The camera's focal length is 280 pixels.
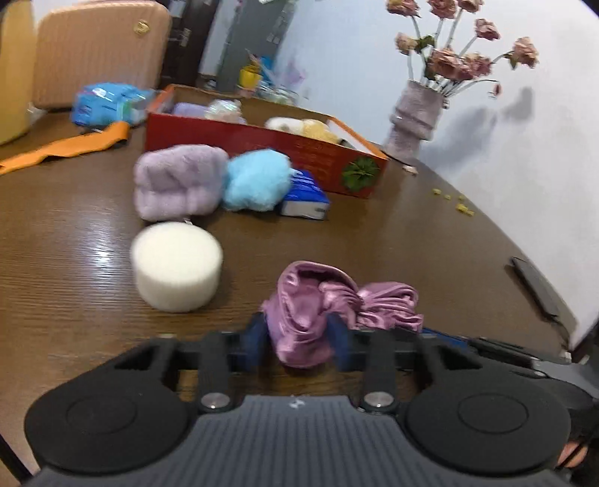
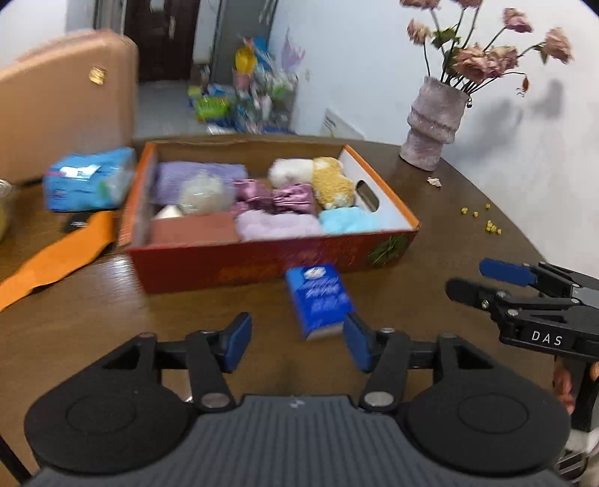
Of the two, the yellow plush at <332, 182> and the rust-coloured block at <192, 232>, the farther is the yellow plush.
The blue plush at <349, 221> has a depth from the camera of 13.6 in.
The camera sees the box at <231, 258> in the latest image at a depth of 9.8 in.
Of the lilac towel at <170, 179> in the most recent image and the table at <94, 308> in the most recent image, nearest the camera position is the table.
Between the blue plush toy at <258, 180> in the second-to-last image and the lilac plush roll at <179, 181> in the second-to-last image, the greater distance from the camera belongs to the blue plush toy.
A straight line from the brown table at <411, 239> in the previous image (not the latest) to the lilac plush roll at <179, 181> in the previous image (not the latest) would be 11.3 in long.
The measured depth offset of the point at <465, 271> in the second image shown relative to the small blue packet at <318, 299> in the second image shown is 4.7 in.
